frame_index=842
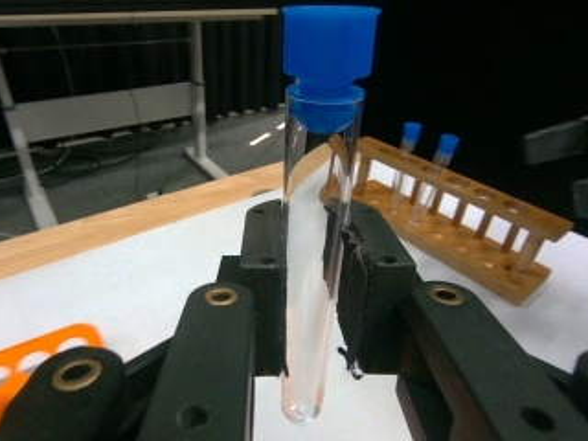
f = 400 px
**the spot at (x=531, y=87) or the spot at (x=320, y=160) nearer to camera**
the spot at (x=320, y=160)

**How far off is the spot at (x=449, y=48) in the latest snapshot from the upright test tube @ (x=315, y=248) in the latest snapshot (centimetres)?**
115.2 centimetres

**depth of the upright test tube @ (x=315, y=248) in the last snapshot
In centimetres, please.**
8.3 centimetres

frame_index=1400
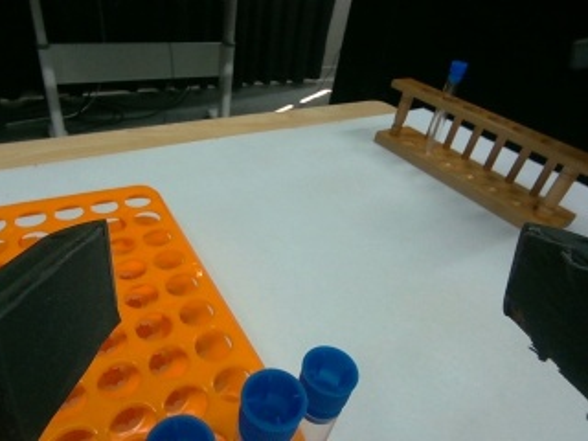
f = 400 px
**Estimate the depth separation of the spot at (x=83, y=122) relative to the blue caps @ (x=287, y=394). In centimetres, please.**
169.2 centimetres

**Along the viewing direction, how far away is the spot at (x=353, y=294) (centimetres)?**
30.8 centimetres

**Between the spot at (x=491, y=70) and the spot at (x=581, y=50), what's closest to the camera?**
the spot at (x=581, y=50)

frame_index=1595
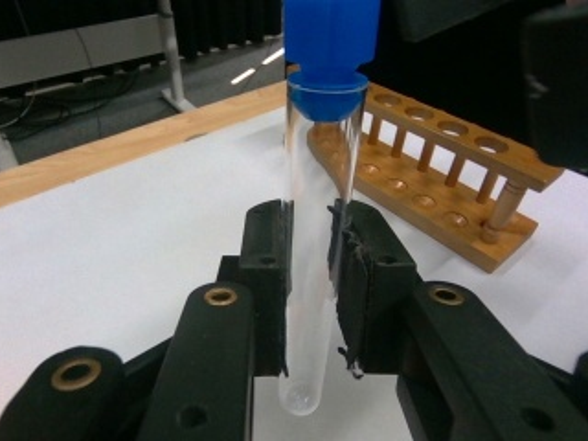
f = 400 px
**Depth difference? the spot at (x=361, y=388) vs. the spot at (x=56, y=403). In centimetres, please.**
18.4 centimetres

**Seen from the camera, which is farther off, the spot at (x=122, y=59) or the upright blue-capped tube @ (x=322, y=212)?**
the spot at (x=122, y=59)

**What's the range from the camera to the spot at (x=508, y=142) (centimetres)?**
28.8 centimetres

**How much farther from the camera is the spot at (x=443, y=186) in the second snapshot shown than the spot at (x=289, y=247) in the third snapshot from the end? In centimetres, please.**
39.7 centimetres

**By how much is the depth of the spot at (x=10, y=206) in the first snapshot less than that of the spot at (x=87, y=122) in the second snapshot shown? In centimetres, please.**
25.2 centimetres

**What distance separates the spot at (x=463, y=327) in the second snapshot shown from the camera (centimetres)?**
30.0 centimetres

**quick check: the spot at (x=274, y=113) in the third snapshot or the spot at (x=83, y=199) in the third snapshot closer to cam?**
the spot at (x=83, y=199) in the third snapshot

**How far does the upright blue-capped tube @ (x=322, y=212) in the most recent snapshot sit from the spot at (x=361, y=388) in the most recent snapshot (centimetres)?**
19.1 centimetres

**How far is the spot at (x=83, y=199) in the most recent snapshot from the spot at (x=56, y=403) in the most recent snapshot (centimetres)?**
34.1 centimetres

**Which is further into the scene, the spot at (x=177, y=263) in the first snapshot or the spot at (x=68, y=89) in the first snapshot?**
the spot at (x=68, y=89) in the first snapshot

